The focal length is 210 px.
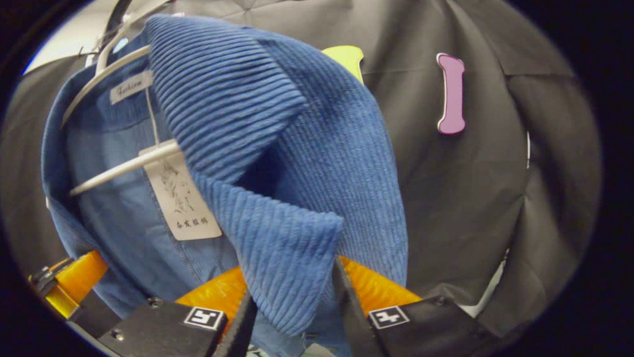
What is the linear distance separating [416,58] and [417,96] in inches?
5.95

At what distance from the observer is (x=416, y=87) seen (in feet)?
1.655

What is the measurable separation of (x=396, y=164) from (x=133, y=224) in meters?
0.626

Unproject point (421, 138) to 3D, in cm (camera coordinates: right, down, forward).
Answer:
(32.8, -13.9, 56.2)

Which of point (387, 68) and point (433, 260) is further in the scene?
point (433, 260)

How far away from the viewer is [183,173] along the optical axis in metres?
0.121

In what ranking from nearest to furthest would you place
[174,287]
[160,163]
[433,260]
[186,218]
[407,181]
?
[160,163] < [186,218] < [174,287] < [407,181] < [433,260]

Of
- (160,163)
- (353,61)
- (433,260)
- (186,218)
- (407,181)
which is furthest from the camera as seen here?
(433,260)

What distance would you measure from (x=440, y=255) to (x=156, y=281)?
3.247ft

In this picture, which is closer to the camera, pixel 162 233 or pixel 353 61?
pixel 162 233

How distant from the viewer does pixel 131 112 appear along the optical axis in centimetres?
9.8

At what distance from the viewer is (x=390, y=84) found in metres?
0.499

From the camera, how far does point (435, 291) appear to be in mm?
790

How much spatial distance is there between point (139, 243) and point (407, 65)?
734 mm

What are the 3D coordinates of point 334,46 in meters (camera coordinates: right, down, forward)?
(0.060, -0.413, 0.451)

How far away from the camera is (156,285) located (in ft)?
0.498

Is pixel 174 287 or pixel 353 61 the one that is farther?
pixel 353 61

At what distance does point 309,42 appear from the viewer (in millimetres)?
443

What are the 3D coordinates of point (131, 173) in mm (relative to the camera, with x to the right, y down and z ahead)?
(-151, -5, 114)

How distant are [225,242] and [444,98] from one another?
28.09 inches

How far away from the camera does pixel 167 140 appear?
0.112 m

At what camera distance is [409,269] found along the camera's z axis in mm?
765

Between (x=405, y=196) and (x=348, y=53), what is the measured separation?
0.529 metres
